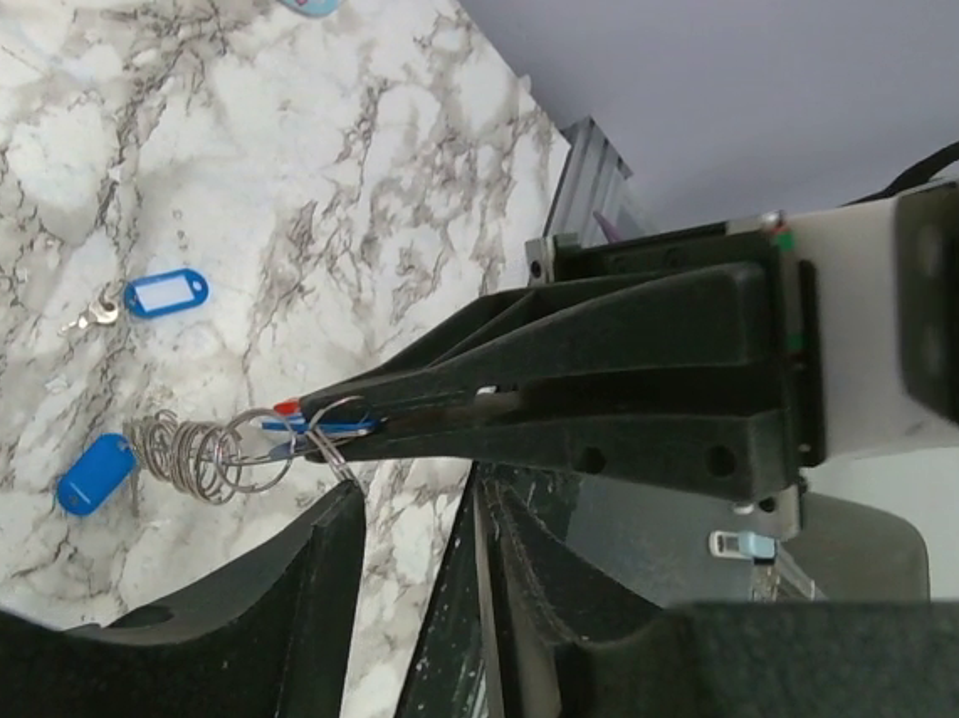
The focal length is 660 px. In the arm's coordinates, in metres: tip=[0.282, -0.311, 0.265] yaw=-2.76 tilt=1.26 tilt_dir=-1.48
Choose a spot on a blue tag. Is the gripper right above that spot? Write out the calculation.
Blue tag: pixel (93, 478)
Spot straight below the gripper: (93, 548)
Error right in the picture ~ -0.009 m
Error up in the picture ~ 0.033 m
Picture right, in the arm's axes = (cos(yaw), sin(yaw)) = (cos(-2.76), sin(-2.76)) = (-0.928, -0.372)
Picture up, in the arm's axes = (-sin(yaw), cos(yaw)) = (0.372, -0.928)
Move = error right * picture right + error up * picture up = -0.009 * (-0.928, -0.372) + 0.033 * (0.372, -0.928) = (0.021, -0.027) m
New position = tip + move = (0.282, -0.311) + (0.021, -0.027) = (0.303, -0.338) m
Distance to move = sqrt(0.021**2 + (-0.027)**2) = 0.034 m
Lined up (within 0.02 m)? 0.034 >= 0.02, so no
